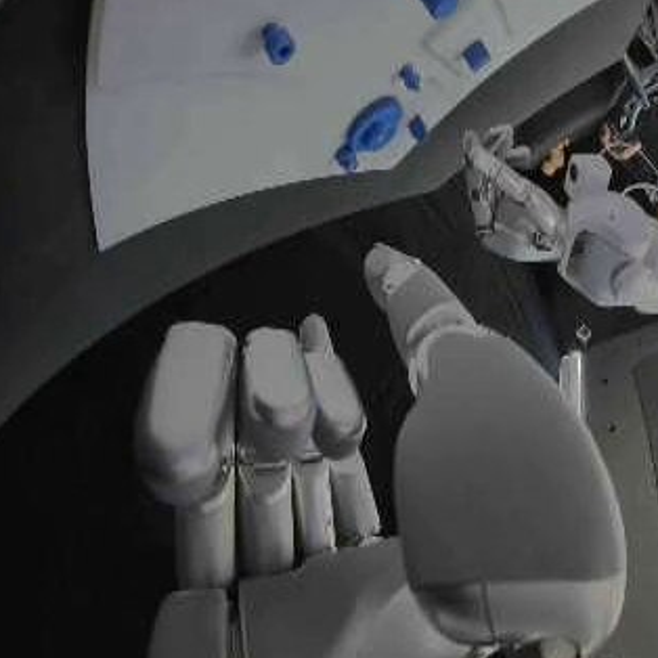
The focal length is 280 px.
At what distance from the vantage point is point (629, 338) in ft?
5.176

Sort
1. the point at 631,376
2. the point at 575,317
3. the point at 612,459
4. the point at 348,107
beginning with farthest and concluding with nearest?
1. the point at 575,317
2. the point at 631,376
3. the point at 612,459
4. the point at 348,107

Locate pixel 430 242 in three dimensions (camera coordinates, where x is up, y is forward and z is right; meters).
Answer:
(0.350, 1.298, 0.482)

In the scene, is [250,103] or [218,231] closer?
[250,103]

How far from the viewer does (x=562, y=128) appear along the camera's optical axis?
3.164 feet

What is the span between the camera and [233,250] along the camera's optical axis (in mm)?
342

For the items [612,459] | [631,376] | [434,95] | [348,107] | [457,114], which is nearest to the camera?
[348,107]

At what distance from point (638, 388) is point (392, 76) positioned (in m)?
2.434

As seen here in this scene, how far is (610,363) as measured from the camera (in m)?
1.605

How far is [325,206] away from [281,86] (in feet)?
0.867

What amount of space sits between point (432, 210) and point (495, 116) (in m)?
1.020

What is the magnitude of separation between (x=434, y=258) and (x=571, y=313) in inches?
76.22

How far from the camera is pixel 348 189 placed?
41.8 cm

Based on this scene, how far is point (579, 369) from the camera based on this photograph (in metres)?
1.882

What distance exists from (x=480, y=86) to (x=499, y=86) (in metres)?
0.058

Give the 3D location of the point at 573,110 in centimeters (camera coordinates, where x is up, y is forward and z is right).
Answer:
(88.7, 86.3, 106.5)

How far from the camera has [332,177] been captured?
0.346 metres

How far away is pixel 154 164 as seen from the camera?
14.7 centimetres

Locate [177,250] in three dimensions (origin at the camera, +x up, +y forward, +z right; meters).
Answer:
(0.062, 0.253, -0.146)

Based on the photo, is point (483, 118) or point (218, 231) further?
point (483, 118)

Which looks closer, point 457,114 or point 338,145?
point 338,145

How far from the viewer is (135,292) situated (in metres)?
0.249

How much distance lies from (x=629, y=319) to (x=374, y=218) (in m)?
2.615
